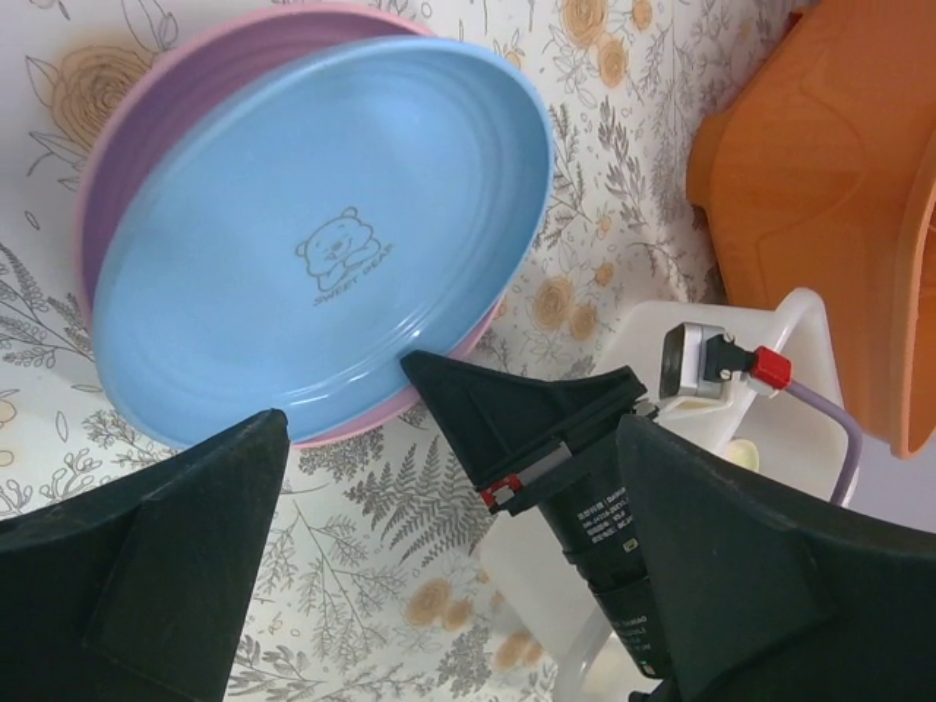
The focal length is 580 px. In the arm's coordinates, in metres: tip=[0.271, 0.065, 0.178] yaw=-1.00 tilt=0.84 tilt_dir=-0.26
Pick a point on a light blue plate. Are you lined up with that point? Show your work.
Light blue plate: at (315, 249)
Spot straight below the gripper: (266, 319)
Offset right in the picture ≈ 0.020 m
Offset up in the picture ≈ 0.029 m
Picture right, in the arm's axes = (cos(yaw), sin(yaw)) = (cos(-1.00), sin(-1.00)) = (0.540, -0.841)
Picture up, in the arm's axes = (-sin(yaw), cos(yaw)) = (0.841, 0.540)
Move = offset right * picture right + offset up * picture up = 0.020 * (0.540, -0.841) + 0.029 * (0.841, 0.540) = (0.035, -0.001) m
Goal = tip + move = (0.271, 0.065) + (0.035, -0.001) = (0.306, 0.064) m
Distance to move = sqrt(0.035^2 + (-0.001)^2) = 0.035 m
Lined up (within 0.02 m)? 0.035 >= 0.02, so no
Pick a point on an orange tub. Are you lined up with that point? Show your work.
Orange tub: at (819, 190)
Spot straight below the gripper: (266, 319)
Offset right in the picture ≈ 0.348 m
Offset up in the picture ≈ 0.042 m
Picture right, in the arm's axes = (cos(yaw), sin(yaw)) = (cos(-1.00), sin(-1.00)) = (0.540, -0.841)
Picture up, in the arm's axes = (-sin(yaw), cos(yaw)) = (0.841, 0.540)
Move = offset right * picture right + offset up * picture up = 0.348 * (0.540, -0.841) + 0.042 * (0.841, 0.540) = (0.223, -0.270) m
Goal = tip + move = (0.271, 0.065) + (0.223, -0.270) = (0.494, -0.205) m
Distance to move = sqrt(0.223^2 + (-0.270)^2) = 0.350 m
Lined up (within 0.02 m)? 0.350 >= 0.02, so no
